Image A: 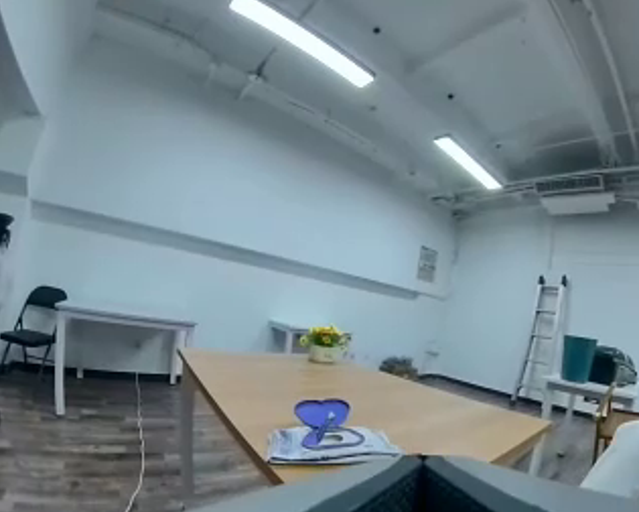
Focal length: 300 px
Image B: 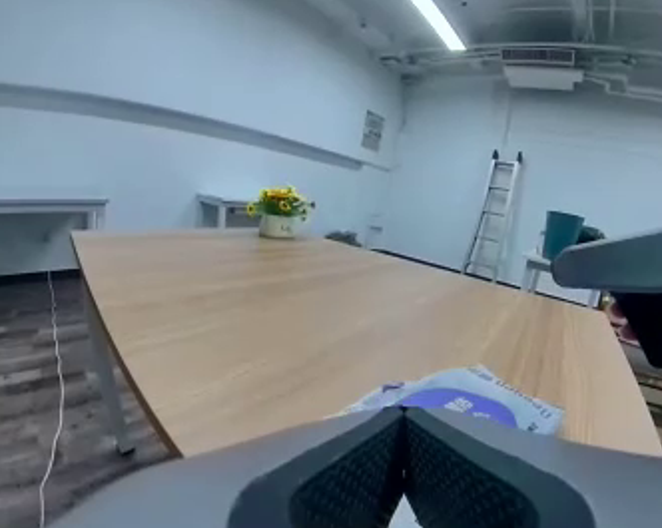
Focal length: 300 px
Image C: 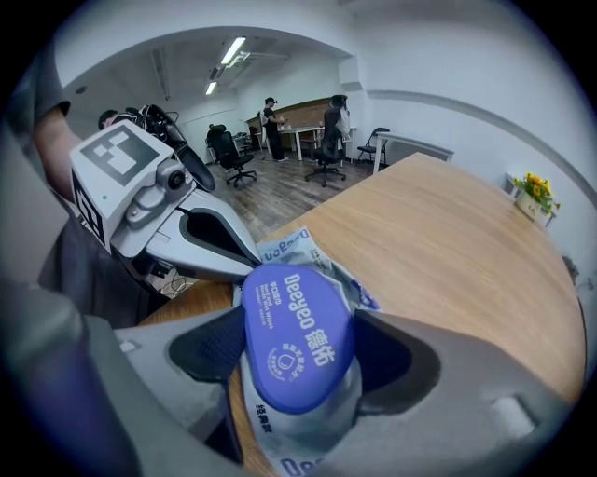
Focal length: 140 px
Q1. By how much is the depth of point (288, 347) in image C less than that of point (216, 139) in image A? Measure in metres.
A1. 3.15m

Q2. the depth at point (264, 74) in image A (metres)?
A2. 3.02m

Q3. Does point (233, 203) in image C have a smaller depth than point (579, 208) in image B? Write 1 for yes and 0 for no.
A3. 1

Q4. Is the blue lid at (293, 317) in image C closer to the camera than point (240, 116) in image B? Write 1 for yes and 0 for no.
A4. 1

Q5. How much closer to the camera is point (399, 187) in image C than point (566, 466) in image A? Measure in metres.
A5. 1.16m

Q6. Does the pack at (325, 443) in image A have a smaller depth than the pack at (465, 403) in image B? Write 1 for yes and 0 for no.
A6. 0

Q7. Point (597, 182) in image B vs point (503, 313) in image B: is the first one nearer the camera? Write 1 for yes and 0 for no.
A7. 0

